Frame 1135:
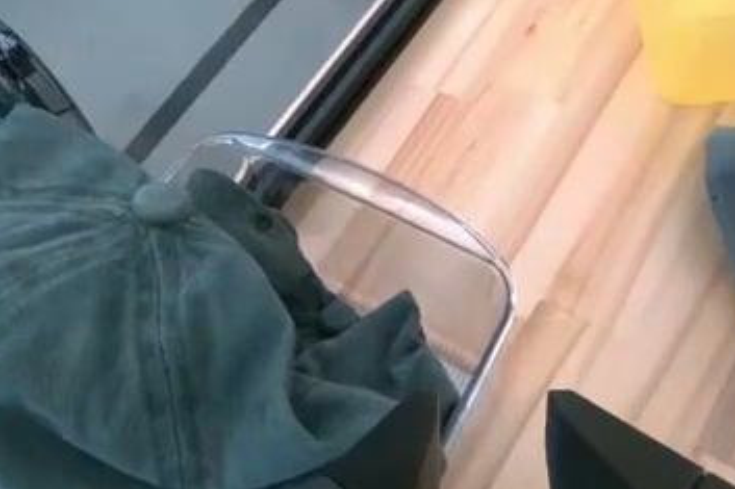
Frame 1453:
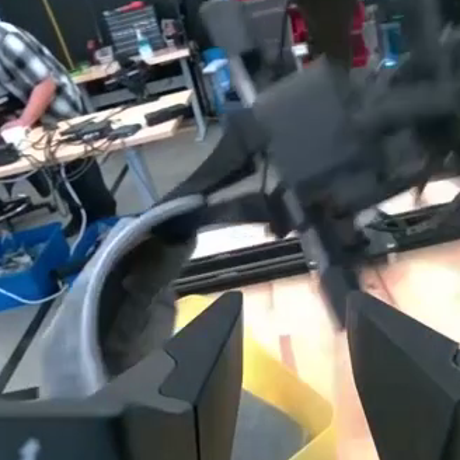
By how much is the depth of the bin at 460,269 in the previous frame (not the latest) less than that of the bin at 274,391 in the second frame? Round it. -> 11 cm.
